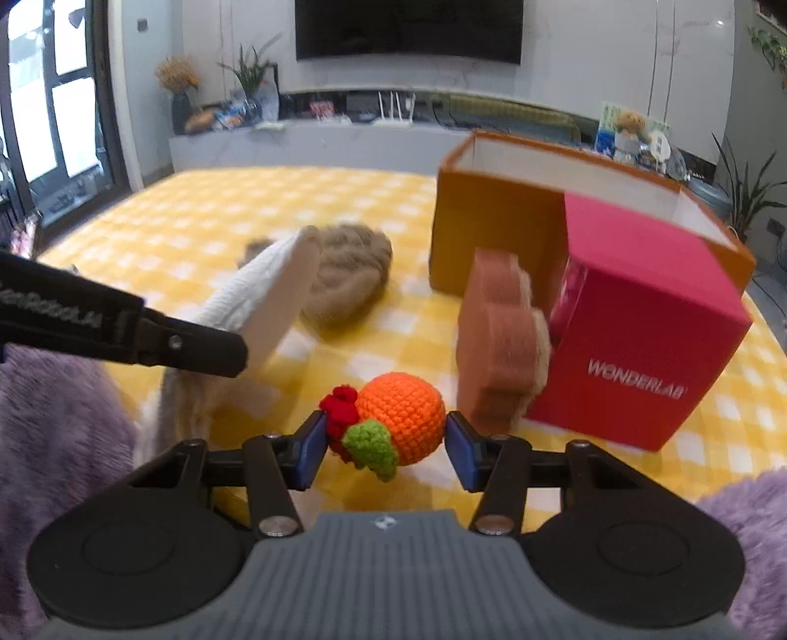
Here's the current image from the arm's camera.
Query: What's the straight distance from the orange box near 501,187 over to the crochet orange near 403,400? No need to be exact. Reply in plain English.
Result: roughly 8 inches
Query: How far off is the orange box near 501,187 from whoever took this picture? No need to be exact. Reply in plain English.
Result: Approximately 10 inches.
